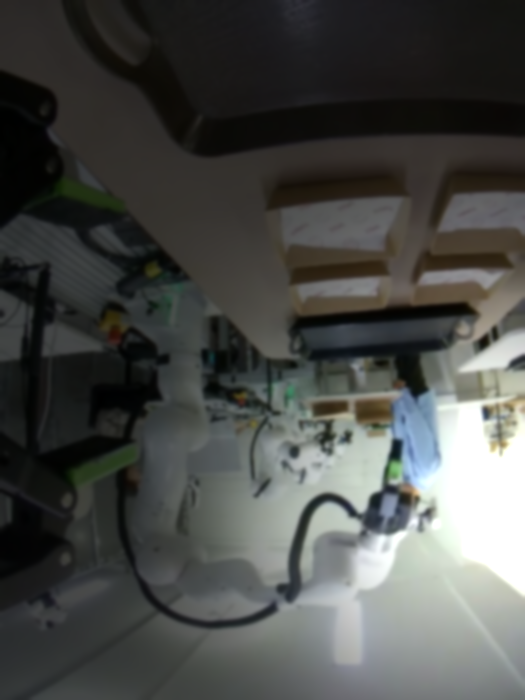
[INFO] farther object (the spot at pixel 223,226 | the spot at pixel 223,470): spot at pixel 223,470
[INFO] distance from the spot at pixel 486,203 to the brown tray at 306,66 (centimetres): 28
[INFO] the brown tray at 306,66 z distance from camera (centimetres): 23
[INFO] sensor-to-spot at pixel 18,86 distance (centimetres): 7
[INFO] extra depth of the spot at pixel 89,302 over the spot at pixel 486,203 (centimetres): 63
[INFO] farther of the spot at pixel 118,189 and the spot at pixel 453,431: spot at pixel 453,431
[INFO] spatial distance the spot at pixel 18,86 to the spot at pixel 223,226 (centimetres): 40
